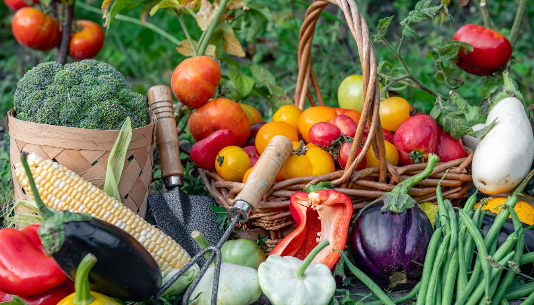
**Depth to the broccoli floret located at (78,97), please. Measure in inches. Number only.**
28.2

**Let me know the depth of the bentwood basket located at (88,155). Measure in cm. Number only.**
69.4

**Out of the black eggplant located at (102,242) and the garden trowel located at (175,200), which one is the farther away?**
garden trowel

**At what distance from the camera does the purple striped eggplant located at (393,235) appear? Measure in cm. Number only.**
65.8

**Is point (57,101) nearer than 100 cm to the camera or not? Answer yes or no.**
yes

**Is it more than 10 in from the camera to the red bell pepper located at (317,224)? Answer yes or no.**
yes

